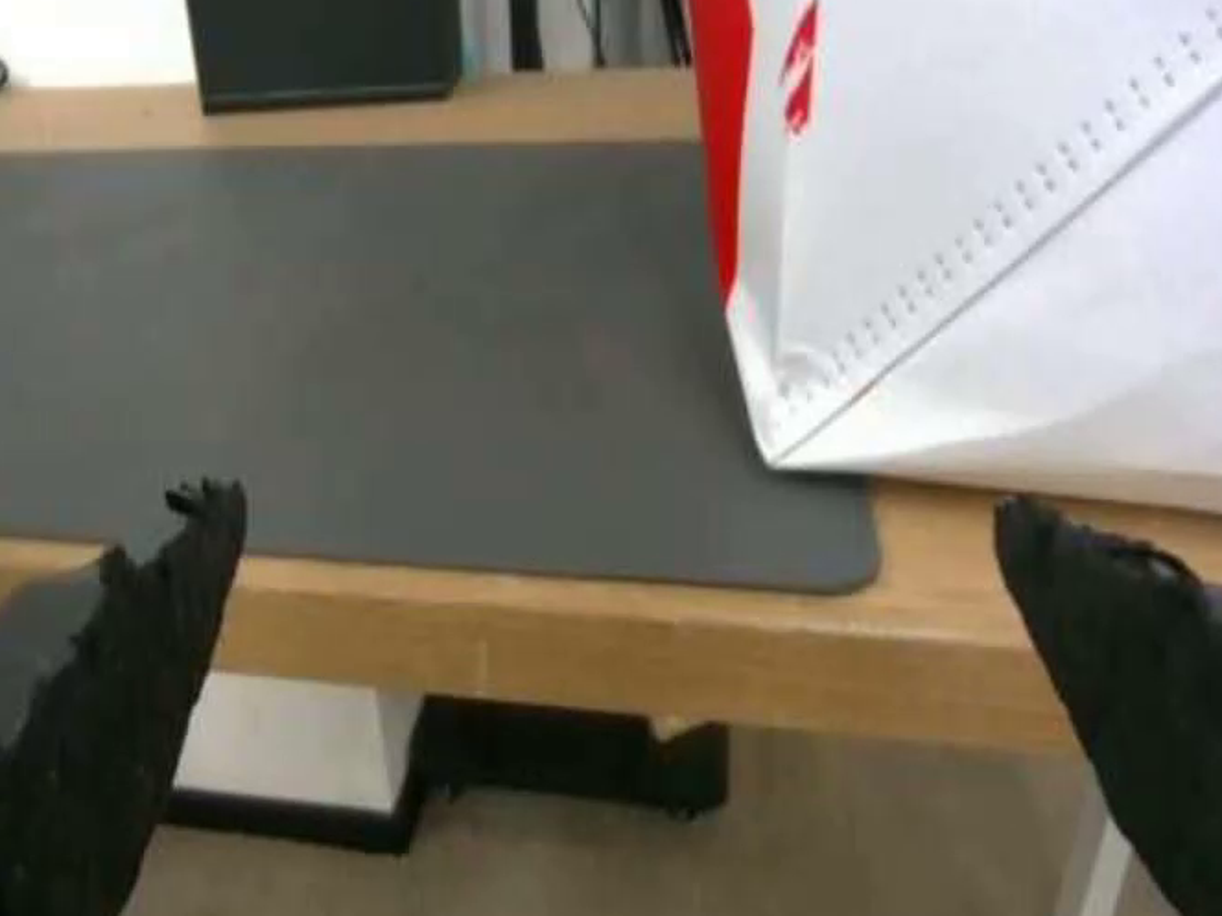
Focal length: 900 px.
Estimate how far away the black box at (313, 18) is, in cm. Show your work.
Actual span ≈ 21.0 cm
Endpoints: (191, 27), (457, 9)
Span in pixels = √((457 - 191)² + (27 - 9)²) = 267 px
Depth = focal length × actual span / span in pixels = 900 × 21.0 / 267 = 70.8 cm
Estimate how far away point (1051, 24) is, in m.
0.187
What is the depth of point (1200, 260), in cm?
18.9
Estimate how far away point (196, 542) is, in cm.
10.9
